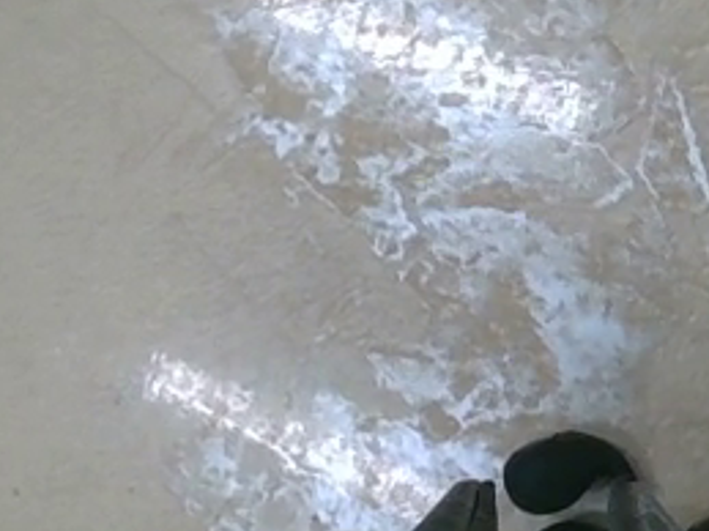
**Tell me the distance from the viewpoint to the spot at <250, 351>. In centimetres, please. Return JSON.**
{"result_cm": 21.6}

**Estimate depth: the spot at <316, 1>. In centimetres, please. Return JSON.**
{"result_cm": 21.4}

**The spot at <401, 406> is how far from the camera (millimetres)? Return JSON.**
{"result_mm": 203}

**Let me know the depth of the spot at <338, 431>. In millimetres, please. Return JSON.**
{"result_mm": 208}

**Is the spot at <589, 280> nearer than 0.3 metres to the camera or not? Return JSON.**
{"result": true}

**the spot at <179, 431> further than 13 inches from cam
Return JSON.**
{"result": false}

